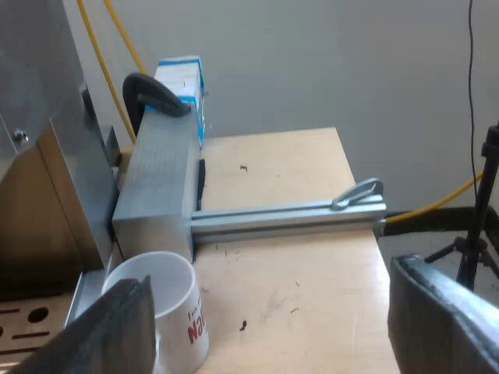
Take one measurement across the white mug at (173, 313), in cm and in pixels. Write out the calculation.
Physical size ≈ 11.8 cm
Endpoints: (132, 257), (205, 357)
Size in the image = √((205 − 132)² + (357 − 257)²) = 124 px
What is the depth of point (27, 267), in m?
0.49
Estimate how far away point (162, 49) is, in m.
1.26
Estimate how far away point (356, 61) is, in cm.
129.0
